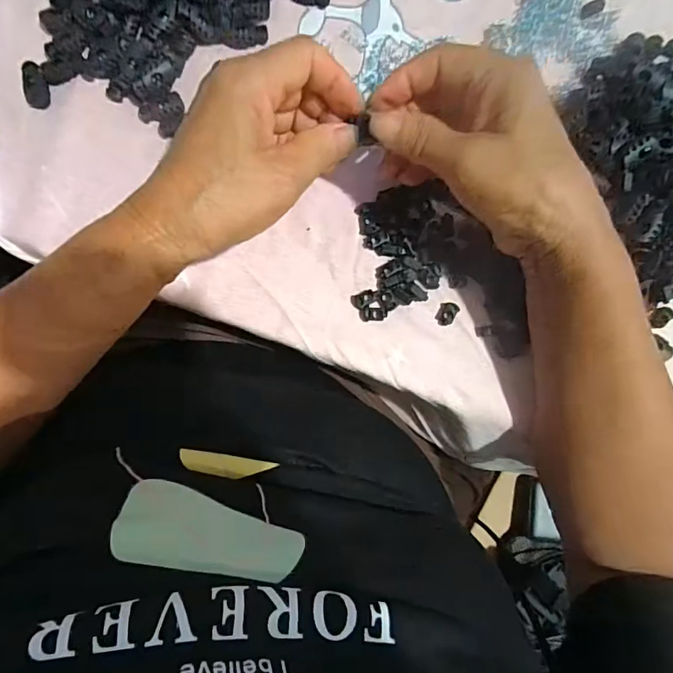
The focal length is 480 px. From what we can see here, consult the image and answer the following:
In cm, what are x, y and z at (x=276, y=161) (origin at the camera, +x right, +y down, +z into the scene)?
(-3.0, -8.6, 25.0)

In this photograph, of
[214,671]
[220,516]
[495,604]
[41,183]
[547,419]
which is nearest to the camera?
[214,671]

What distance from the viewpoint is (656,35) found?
1.162ft

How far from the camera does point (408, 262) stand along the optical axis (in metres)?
0.326

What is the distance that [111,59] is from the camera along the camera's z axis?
32.7cm

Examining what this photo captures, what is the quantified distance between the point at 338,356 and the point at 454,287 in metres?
0.093

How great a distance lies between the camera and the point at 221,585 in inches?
6.78

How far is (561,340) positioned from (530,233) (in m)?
0.065

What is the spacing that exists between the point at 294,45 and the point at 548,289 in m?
0.181

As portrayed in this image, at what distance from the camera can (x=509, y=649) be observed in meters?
0.208

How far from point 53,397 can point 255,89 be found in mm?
196

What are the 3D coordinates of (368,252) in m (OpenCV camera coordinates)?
(0.022, -0.056, 0.336)

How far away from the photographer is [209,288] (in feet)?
1.077

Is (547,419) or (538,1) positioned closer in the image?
(547,419)

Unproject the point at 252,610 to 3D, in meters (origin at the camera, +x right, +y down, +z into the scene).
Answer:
(-0.031, 0.103, 0.168)

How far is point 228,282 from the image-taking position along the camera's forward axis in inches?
12.98

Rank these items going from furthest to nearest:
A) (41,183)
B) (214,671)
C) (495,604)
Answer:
(41,183), (495,604), (214,671)

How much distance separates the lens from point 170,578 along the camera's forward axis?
173 millimetres

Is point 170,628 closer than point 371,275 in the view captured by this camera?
Yes

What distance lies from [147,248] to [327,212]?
13.6cm

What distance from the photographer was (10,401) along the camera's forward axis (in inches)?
9.67

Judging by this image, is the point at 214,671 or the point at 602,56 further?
the point at 602,56

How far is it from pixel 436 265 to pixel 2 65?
1.050 ft
